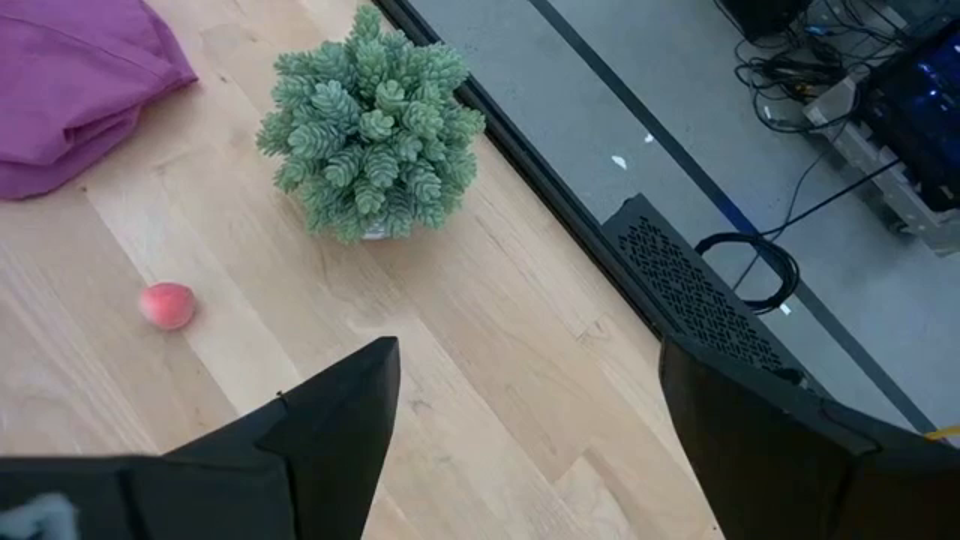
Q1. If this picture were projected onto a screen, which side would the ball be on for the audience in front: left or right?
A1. Left

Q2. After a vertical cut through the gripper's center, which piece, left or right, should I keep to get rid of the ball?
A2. Right

